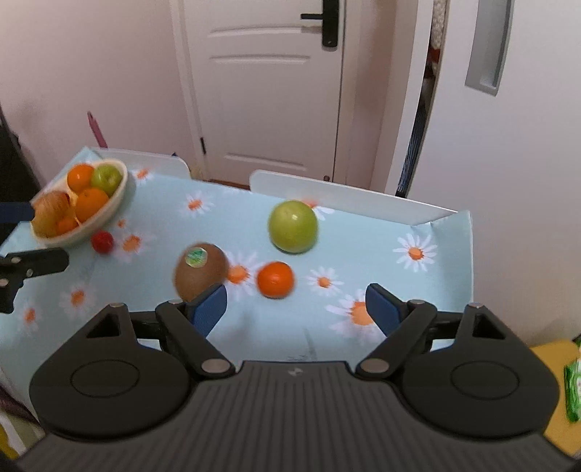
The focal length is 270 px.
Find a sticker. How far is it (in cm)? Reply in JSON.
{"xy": [196, 257], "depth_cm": 24.4}
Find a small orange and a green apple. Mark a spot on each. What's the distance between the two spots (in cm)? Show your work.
Small orange: at (275, 280), depth ≈ 24.0 cm
Green apple: at (292, 227), depth ≈ 26.7 cm
Offset in the image plane ≈ 5.0 cm
Depth offset = 26.7 − 24.0 = 2.7 cm
Distance = √(offset in the image plane² + depth offset²) = √(5.0² + 2.7²) = 5.7 cm
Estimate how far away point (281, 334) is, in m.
0.230
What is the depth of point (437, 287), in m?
0.251
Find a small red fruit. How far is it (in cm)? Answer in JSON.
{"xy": [102, 241], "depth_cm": 27.7}
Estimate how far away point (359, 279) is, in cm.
27.0
